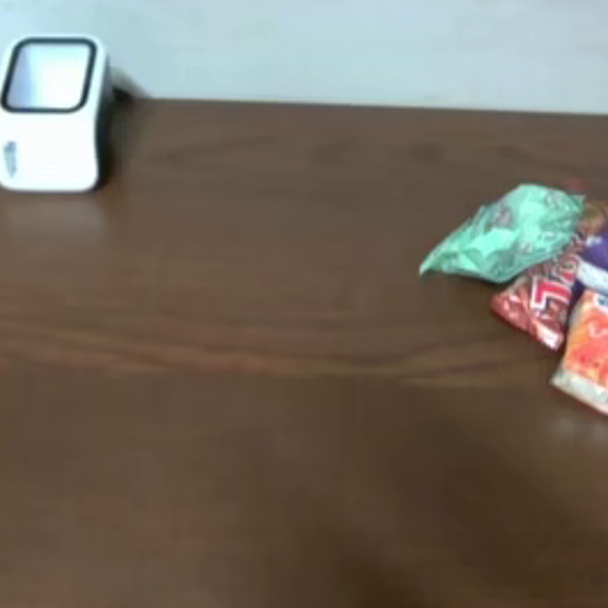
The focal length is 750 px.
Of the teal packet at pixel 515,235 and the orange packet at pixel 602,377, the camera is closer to the orange packet.
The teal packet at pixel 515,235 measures 5.0 cm across.
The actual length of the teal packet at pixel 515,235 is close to 10.9 cm.
